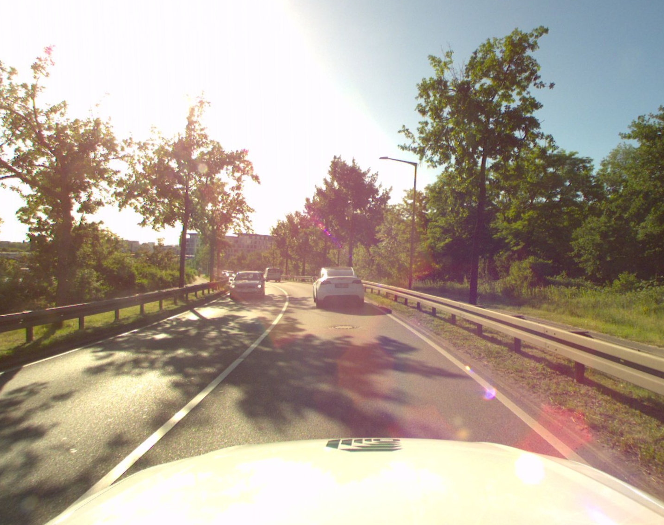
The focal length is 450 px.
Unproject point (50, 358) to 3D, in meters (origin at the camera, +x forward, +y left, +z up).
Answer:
(8.26, 4.94, -1.68)

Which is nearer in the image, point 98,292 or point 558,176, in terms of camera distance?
point 98,292

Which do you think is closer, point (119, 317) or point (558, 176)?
point (119, 317)

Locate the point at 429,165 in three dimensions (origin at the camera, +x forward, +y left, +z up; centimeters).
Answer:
(1260, -277, 270)

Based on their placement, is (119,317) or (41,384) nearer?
(41,384)

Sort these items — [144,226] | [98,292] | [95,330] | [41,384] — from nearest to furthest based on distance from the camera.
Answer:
[41,384], [95,330], [98,292], [144,226]

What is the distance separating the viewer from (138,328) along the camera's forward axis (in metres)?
12.5

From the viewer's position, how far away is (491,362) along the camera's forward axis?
6730 millimetres

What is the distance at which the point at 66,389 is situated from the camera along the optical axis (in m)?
6.15

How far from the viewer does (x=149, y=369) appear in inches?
285

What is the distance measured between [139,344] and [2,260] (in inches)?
301

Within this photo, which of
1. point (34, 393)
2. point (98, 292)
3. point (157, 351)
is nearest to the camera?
point (34, 393)

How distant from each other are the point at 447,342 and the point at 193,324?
25.1 ft

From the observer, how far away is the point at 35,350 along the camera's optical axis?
864 centimetres

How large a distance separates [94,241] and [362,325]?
58.4 ft

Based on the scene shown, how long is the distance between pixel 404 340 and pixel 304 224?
49.3 meters

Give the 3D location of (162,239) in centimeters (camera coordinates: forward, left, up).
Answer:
(5095, 1842, 252)

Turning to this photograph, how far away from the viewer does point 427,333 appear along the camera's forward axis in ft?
33.5

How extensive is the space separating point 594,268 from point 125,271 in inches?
1139

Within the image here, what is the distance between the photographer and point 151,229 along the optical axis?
75.7ft

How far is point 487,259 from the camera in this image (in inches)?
1304

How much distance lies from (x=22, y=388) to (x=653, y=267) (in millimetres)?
25043

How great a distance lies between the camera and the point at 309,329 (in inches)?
454
